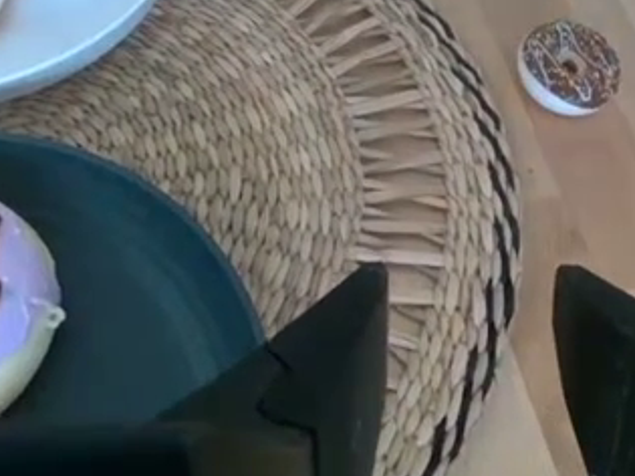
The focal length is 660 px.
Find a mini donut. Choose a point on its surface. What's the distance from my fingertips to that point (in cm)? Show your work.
Where the fingertips would meet: at (480, 308), depth ≈ 10.9 cm
Mini donut: at (569, 65), depth ≈ 30.6 cm
Forward = object depth − fingertip depth = 30.6 − 10.9 = 19.7 cm
Right of the fingertips ≈ 6.1 cm
Down from the fingertips ≈ -8.0 cm
Total distance = √(forward² + right² + down²) = √(19.7² + 6.1² + (-8.0)²) = 22.1 cm
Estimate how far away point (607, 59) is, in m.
0.31
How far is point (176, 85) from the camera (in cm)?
26.6
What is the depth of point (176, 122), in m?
0.26
